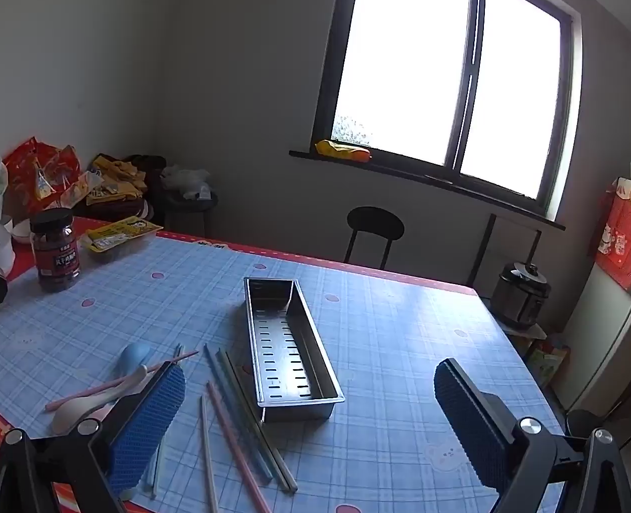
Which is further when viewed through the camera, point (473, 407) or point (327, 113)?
point (327, 113)

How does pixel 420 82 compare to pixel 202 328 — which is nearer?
pixel 202 328

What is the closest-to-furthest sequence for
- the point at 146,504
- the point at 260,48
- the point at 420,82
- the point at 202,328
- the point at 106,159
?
1. the point at 146,504
2. the point at 202,328
3. the point at 106,159
4. the point at 260,48
5. the point at 420,82

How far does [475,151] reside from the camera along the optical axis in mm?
1425

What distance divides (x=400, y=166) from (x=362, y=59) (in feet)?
1.909

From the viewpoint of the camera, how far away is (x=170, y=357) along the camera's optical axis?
0.374 m

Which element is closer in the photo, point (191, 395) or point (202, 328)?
point (191, 395)

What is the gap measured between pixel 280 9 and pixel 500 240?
1.615m

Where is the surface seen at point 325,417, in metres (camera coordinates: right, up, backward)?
(0.012, -0.190, -0.331)

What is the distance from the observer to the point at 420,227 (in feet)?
4.757

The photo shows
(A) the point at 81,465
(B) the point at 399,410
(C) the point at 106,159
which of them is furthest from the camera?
(C) the point at 106,159

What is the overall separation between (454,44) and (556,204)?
104.7 centimetres

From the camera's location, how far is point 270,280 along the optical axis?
0.548m

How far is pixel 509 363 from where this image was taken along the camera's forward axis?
0.474 m

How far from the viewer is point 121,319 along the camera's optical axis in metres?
0.418

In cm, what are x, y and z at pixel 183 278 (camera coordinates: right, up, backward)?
(-26.2, -4.1, -57.5)

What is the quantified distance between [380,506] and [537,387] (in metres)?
0.385

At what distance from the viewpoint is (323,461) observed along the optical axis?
0.276m

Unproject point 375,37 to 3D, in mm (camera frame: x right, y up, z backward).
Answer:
(305, 1097, -1240)

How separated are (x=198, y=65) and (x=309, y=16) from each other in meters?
0.586

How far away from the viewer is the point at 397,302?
634 millimetres

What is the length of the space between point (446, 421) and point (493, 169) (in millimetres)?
1538

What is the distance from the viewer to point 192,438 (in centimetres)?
27.0
